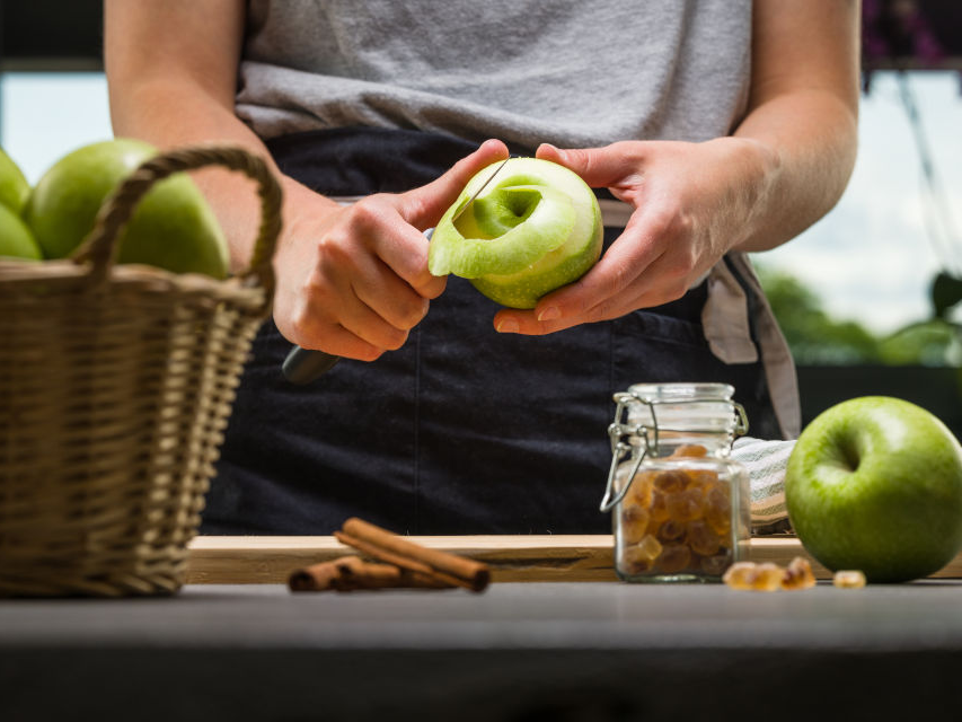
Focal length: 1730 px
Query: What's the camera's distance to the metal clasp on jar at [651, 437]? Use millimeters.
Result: 856 mm.
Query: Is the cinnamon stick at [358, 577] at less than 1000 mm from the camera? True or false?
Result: True.
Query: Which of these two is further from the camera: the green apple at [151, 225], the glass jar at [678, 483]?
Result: The glass jar.
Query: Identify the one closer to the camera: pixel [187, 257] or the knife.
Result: Pixel [187, 257].
